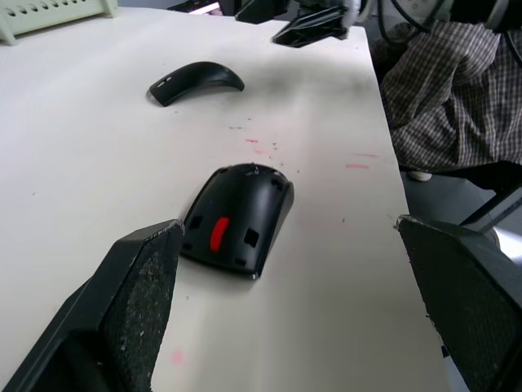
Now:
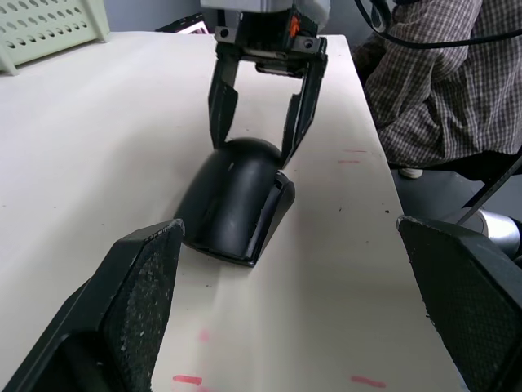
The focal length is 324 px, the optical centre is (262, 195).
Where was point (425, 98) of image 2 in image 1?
[444, 101]
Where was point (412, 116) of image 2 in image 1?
[428, 118]
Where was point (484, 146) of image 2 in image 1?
[500, 156]
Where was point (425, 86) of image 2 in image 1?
[445, 89]
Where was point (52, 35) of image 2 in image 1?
[56, 5]
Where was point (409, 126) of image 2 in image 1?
[423, 128]
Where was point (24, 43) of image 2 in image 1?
[25, 12]
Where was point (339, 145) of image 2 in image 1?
[349, 147]
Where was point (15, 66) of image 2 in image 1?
[15, 36]
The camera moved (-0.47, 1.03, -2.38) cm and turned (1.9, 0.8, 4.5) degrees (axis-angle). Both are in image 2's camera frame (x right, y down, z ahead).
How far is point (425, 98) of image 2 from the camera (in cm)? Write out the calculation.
Match in image 1: (444, 101)
Lens distortion: small
Without the rotation = (444, 101) rotated by (-1.9, -0.8, -4.5) degrees = (429, 100)
Disparity in x = 429 - 425 = 4 px, too small to triangulate
Depth ≈ 75.2 cm
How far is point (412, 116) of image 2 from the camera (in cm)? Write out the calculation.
Match in image 1: (428, 118)
Lens distortion: small
Without the rotation = (428, 118) rotated by (-1.9, -0.8, -4.5) degrees = (415, 117)
Disparity in x = 415 - 412 = 3 px, too small to triangulate
Depth ≈ 80.6 cm
